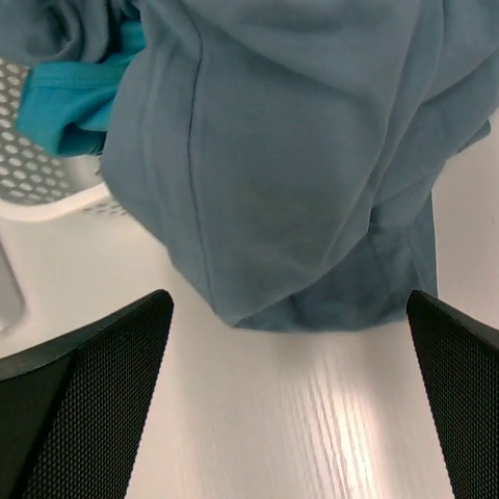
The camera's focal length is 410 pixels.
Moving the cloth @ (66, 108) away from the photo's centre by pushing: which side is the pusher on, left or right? Right
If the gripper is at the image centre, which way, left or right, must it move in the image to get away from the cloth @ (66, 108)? Right
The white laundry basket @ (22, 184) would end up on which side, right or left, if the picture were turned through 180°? Right
